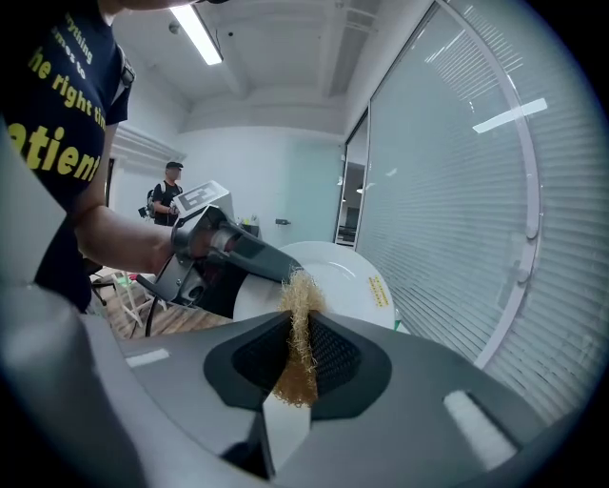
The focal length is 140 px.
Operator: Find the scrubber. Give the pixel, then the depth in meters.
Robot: (300, 329), 0.093 meters
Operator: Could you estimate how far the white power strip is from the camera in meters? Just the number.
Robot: No white power strip visible
